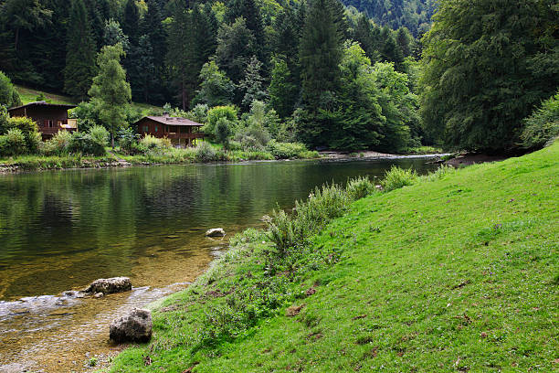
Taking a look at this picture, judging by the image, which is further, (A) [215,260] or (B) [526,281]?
(A) [215,260]

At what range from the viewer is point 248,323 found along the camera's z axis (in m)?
8.55

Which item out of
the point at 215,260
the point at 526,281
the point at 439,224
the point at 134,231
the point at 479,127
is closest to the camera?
the point at 526,281

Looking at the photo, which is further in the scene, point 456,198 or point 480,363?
point 456,198

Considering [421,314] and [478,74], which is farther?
[478,74]

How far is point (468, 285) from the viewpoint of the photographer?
650 centimetres

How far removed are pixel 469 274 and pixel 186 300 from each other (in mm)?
7531

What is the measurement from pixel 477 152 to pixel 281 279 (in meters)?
40.2

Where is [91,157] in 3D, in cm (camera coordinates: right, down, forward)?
(-3155, -484, 6631)

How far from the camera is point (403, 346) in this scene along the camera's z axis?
562 centimetres

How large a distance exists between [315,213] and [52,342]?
10299 mm

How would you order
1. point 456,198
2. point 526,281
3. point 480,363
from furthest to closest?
point 456,198
point 526,281
point 480,363

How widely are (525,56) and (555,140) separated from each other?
717 inches

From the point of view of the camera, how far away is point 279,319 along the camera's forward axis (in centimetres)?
835

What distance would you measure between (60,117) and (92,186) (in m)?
43.5

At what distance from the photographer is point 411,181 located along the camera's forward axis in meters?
21.8

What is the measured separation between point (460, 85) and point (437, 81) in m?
5.23

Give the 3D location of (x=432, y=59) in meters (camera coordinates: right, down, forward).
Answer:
(17.35, -14.35, 44.75)

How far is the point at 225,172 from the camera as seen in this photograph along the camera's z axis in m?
54.6

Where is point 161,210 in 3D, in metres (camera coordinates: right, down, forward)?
(-8.08, 1.65, 26.97)

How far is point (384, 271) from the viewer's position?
873 centimetres

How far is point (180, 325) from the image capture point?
9.56 meters

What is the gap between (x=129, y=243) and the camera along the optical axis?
60.8 feet
